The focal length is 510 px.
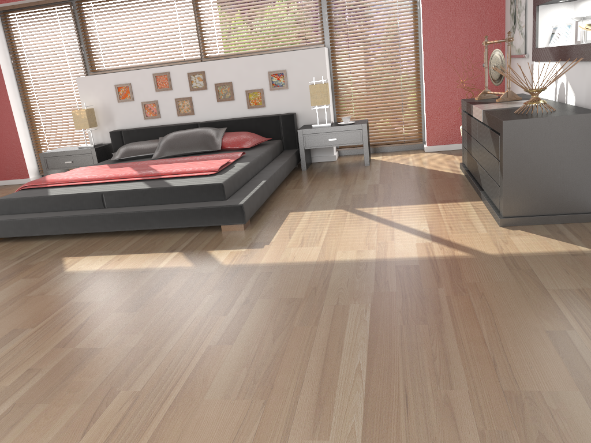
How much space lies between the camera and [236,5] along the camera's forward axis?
5.64m

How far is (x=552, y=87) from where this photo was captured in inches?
147

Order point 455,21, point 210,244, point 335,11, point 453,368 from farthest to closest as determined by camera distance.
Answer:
point 335,11 > point 455,21 > point 210,244 > point 453,368

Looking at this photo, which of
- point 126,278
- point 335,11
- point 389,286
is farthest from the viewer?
point 335,11

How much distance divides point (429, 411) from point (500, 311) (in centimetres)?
69

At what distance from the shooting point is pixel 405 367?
5.64 ft

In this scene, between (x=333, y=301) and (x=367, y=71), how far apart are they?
12.9 feet

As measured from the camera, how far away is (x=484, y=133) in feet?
11.2

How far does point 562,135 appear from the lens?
2.79m

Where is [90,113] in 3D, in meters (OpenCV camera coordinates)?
(-2.31, -1.21, 5.76)

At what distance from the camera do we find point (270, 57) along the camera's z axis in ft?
17.9

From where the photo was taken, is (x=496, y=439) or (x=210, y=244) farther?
(x=210, y=244)

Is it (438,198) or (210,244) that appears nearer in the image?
(210,244)

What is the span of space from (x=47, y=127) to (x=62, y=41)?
107cm

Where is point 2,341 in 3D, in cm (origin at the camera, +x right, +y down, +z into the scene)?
(-128, 53, 224)

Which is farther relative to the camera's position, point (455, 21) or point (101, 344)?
point (455, 21)

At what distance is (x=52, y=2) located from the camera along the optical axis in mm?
5945

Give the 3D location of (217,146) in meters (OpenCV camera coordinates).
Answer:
(-0.76, -0.73, 5.03)

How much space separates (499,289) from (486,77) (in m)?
2.54

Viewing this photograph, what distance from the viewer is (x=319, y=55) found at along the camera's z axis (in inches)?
211

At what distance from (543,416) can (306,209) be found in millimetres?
2541

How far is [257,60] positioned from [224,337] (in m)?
4.08

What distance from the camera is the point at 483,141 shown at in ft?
11.4
